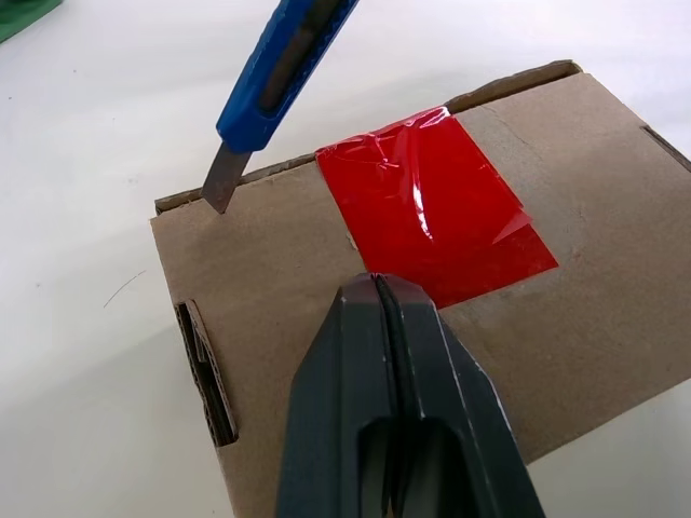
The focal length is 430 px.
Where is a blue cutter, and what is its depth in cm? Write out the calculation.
Location: (300, 29)
Edges: (240, 76), (288, 106)
Size in pixels = √((288 − 240)² + (106 − 76)²) = 57 px
Real size ≈ 1.1 cm
Depth = focal length × real size ÷ size in pixels = 430 × 1.1 ÷ 57 = 8.3 cm
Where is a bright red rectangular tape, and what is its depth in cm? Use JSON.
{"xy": [433, 216], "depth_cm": 11.0}
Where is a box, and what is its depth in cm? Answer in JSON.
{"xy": [577, 342], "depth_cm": 9.2}
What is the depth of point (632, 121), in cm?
12.4
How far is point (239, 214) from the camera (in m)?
0.114
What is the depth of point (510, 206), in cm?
11.1
